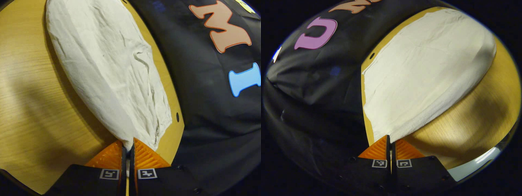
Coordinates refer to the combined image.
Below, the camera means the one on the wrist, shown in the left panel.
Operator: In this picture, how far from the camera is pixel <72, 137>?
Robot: Estimated at 10.9 centimeters.
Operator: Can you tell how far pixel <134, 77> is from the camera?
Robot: 22.7 centimeters from the camera.
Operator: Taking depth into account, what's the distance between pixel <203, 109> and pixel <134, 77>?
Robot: ~63.9 centimeters
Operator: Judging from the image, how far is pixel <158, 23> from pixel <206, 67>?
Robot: It's about 47.6 centimeters.
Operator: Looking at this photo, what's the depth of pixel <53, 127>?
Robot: 9.3 centimeters.
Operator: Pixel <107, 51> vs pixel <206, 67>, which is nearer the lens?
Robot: Pixel <107, 51>.
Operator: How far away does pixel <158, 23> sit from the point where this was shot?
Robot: Estimated at 58.6 centimeters.
